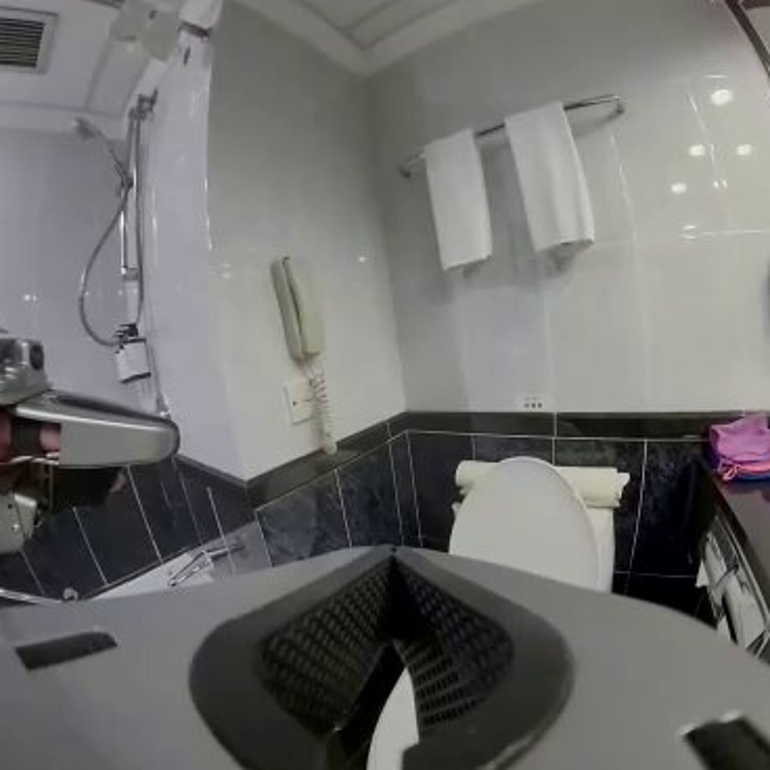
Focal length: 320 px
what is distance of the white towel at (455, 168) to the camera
Its depth is about 691mm.
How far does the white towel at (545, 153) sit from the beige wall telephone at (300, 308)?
About 636mm apart.
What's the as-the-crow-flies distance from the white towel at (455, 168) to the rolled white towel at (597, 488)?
848mm
